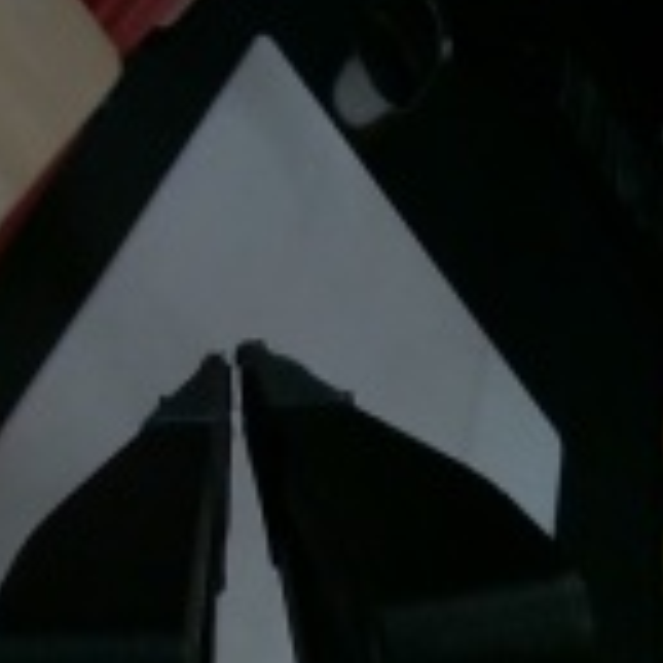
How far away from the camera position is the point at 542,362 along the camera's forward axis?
1.747 ft

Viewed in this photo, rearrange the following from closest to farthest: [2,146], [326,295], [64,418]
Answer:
1. [2,146]
2. [64,418]
3. [326,295]

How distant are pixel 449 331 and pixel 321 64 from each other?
0.14 metres

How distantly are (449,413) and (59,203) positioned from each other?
0.758 feet

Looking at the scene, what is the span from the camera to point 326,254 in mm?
420

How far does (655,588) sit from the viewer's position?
54.3 centimetres

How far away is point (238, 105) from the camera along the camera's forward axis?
0.41 metres

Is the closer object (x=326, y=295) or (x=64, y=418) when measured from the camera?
(x=64, y=418)

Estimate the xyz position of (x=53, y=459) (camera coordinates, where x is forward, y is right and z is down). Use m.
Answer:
(0.285, -0.101, 0.035)

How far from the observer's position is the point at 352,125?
468mm

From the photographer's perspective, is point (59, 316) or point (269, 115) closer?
point (59, 316)

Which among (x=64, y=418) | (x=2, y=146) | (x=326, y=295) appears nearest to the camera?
(x=2, y=146)

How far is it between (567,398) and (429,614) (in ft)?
1.59

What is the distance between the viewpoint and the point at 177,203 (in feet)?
1.18

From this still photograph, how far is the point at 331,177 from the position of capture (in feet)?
1.44

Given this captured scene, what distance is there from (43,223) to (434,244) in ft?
0.82

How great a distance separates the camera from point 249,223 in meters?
0.39

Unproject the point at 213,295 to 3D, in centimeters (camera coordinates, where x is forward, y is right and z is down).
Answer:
(35.9, -5.3, -1.2)

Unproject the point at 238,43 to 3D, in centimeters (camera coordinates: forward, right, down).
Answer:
(42.0, -4.9, -11.5)

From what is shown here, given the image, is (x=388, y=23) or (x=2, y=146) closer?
(x=2, y=146)

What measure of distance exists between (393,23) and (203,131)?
0.15m

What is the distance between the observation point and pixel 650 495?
0.57 m

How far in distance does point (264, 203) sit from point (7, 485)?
17.4cm
